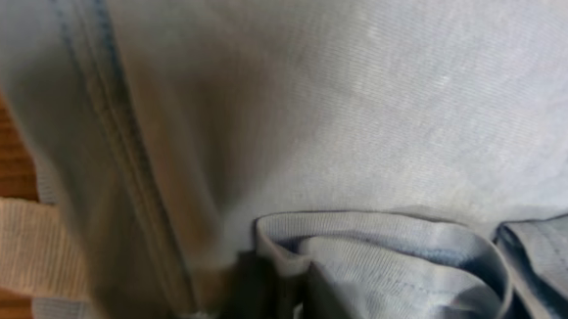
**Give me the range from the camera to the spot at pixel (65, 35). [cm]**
Around 7.4 cm.

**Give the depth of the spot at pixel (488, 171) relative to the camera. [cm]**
Close to 9.3 cm.

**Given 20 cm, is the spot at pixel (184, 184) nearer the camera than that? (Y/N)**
Y

